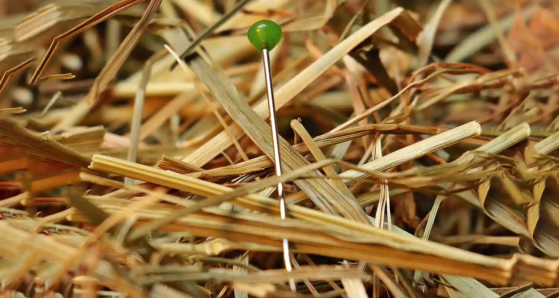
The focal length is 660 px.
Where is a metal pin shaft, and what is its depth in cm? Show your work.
Pixel: (277, 156)
Edge pixels: (265, 48), (292, 290)
Size in pixels = sqrt((292 - 265)**2 + (290 - 48)**2) = 244 px
True size ~ 2.7 cm
Distance = focal length * true size / size in pixels = 660 * 2.7 / 244 = 7.3 cm
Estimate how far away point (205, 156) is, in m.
0.08
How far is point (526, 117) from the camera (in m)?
0.09
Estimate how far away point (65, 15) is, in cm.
8.7
